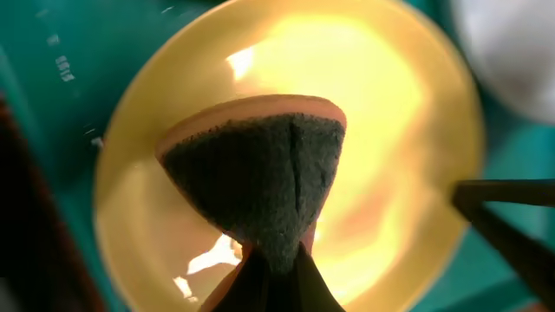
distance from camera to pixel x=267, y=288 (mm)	68
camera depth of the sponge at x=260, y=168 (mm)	71
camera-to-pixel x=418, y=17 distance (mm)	140
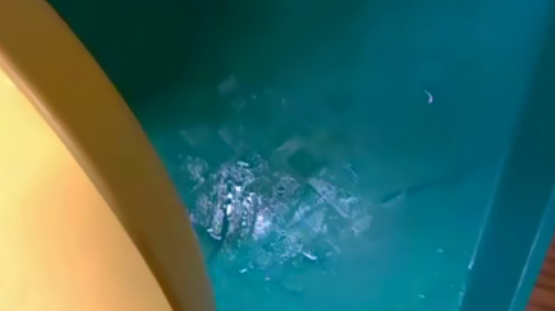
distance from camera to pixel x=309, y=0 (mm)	164
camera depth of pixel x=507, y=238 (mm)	186
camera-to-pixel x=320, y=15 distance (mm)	165
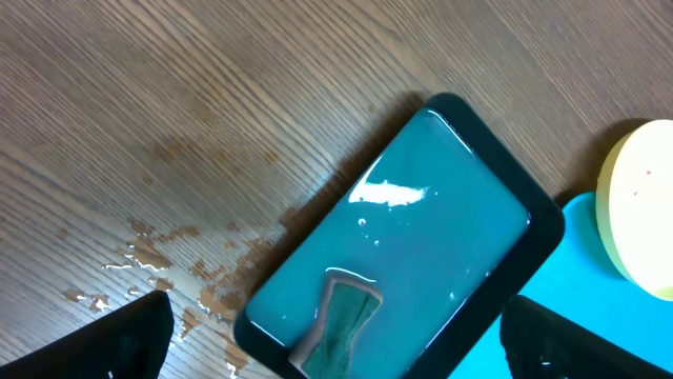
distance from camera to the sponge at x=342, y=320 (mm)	294
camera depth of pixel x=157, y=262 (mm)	285
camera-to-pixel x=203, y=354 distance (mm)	300
